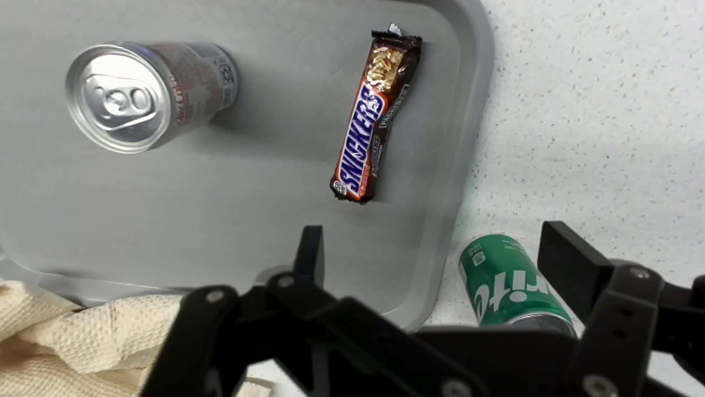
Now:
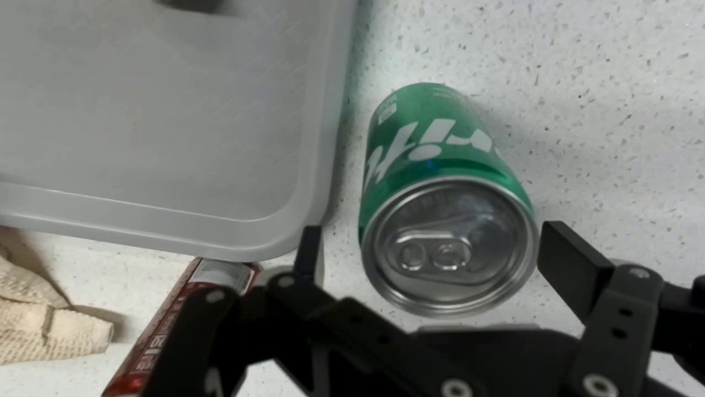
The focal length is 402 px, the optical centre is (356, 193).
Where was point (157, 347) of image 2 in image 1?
out of view
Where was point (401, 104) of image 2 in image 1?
[487, 253]
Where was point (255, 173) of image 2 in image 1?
[384, 285]
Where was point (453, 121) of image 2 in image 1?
[524, 272]
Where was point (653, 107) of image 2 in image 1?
[629, 243]
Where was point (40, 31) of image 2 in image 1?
[268, 210]
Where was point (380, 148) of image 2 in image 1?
[485, 286]
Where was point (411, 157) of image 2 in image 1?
[511, 299]
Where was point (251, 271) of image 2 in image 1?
hidden
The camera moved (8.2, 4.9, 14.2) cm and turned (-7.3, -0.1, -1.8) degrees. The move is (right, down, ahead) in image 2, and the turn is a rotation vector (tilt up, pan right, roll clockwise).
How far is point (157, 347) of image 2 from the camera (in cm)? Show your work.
In image 1: out of view, so can't triangulate
Depth ≈ 19.1 cm
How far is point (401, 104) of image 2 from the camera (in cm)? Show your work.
In image 1: (487, 253)
Lens distortion: small
Corrected for the turn = (487, 253) rotated by (7.3, 0.1, 1.8) degrees = (485, 205)
Parallax in y = 205 − 104 = 101 px
Pixels from centre = 205 − 193 = 12 px
Depth = (focal length × move down − pixels from centre × move ahead) ÷ parallax = (402 × 4.9 − 12 × 14.2) ÷ 101 = (1969.8 − 170.4) ÷ 101 = 1799.4 ÷ 101 = 17.8 cm
